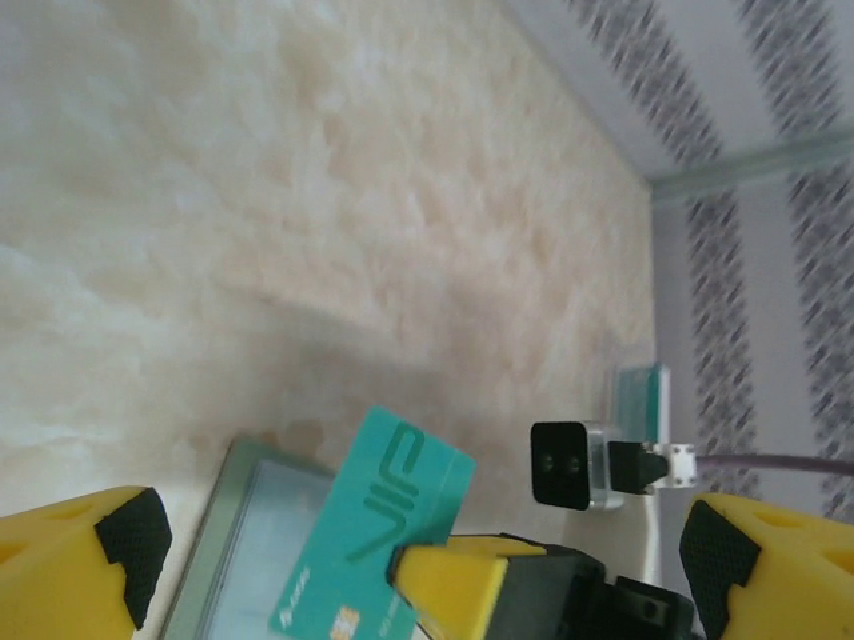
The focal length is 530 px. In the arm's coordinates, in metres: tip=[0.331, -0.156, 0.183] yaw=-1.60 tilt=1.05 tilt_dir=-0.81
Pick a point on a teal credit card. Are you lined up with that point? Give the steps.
Teal credit card: at (402, 483)
Where the gripper would land if it went straight down: (79, 469)
Gap right in the image ≈ 0.082 m
Gap up in the image ≈ -0.005 m
Image right, in the arm's axes = (cos(yaw), sin(yaw)) = (cos(-1.60), sin(-1.60)) = (-0.029, -1.000)
Image up, in the arm's axes = (-sin(yaw), cos(yaw)) = (1.000, -0.029)
Move = gap right * image right + gap up * image up = 0.082 * (-0.029, -1.000) + (-0.005) * (1.000, -0.029) = (-0.007, -0.082) m
Goal = tip + move = (0.331, -0.156) + (-0.007, -0.082) = (0.324, -0.238) m
Distance to move = sqrt((-0.007)^2 + (-0.082)^2) = 0.082 m
Lined up (within 0.02 m)? 0.082 >= 0.02, so no
